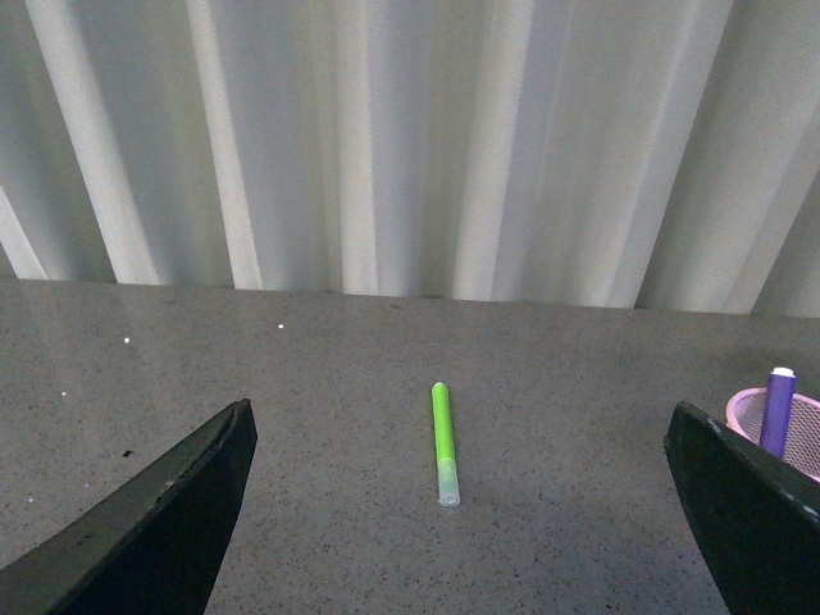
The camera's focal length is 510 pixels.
Estimate how far the purple pen sits to the left or right of the gripper tips. No need to be exact.
Right by 26 cm
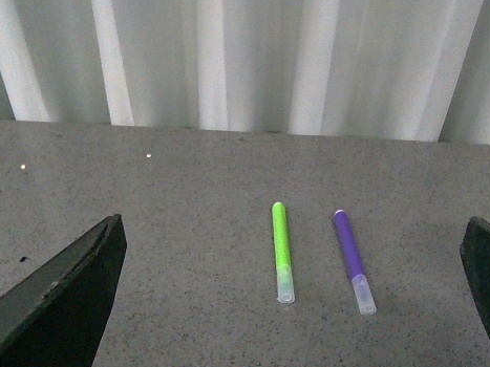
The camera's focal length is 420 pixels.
Estimate how far the purple pen sits to the left or right of the gripper tips. No need to be exact.
Right by 10 cm
